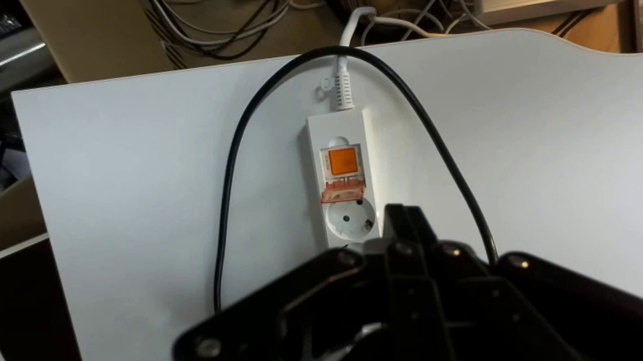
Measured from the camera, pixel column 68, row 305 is 17.8 inches away.
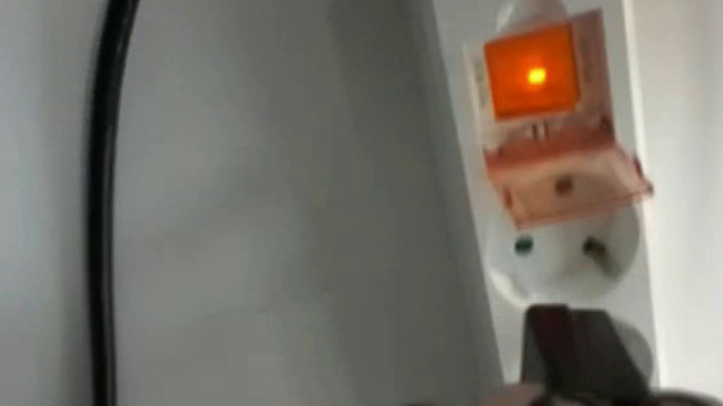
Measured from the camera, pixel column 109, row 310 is 10.8 inches away.
